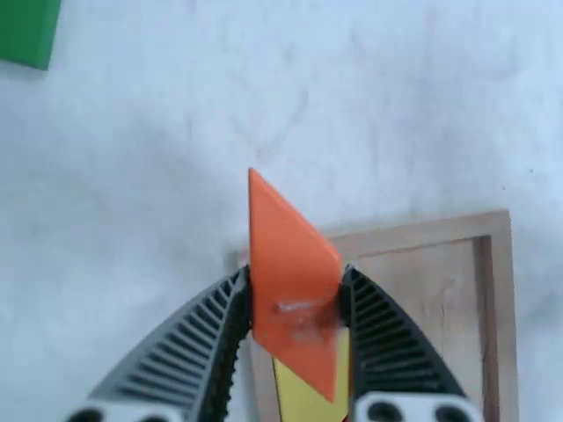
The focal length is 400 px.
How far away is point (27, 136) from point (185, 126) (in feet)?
0.199

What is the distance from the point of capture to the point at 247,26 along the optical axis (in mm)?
161

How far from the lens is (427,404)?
7.4 centimetres

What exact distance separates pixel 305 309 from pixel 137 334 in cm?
8.7

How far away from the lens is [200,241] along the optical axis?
168 millimetres

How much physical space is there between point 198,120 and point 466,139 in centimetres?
11.6

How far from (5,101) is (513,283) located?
8.97 inches

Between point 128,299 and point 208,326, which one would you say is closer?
point 208,326

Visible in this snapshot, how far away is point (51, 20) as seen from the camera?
147 mm

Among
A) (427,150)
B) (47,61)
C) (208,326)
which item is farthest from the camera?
(427,150)

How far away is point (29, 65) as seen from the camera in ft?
0.483

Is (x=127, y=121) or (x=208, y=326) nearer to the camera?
(x=208, y=326)

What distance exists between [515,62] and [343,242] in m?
0.109

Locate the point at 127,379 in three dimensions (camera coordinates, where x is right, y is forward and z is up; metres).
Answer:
(-0.031, 0.081, -0.034)

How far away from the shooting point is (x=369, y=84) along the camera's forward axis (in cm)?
16.9

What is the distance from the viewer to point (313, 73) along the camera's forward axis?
0.544ft

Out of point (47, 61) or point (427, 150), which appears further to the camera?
point (427, 150)

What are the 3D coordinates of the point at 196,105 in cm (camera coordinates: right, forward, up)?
(-3.5, 16.2, 4.3)

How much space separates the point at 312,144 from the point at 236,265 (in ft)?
0.202

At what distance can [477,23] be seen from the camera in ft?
0.560

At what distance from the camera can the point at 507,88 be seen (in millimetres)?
175

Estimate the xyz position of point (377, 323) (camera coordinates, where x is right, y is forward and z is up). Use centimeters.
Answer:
(2.4, 10.1, -2.8)

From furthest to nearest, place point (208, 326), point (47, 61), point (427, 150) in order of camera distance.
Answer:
1. point (427, 150)
2. point (47, 61)
3. point (208, 326)
